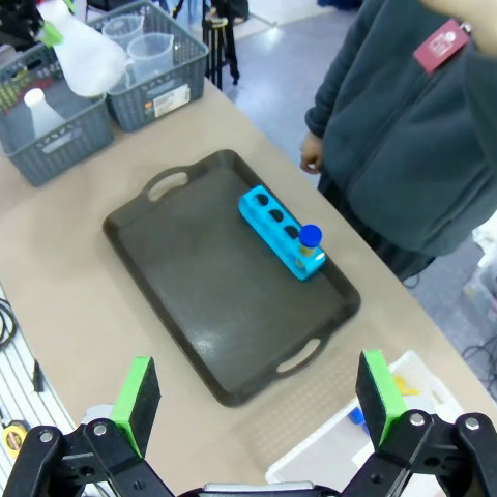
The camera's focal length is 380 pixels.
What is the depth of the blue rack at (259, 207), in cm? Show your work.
Physical size ≈ 17.2 cm
Opposite edges: (246, 193), (315, 270)
Size in the image = √((315 - 246)² + (270 - 193)²) = 103 px
Distance from the camera = focal length × physical size / size in the image = 380 × 17.2 / 103 = 63.5 cm
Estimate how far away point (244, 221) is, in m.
0.669
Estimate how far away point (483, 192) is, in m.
0.474
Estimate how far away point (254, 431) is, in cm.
53.9
